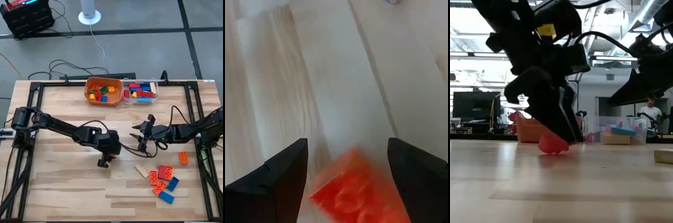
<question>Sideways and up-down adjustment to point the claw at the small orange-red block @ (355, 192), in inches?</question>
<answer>Right by 0.2 inches, down by 1.3 inches</answer>
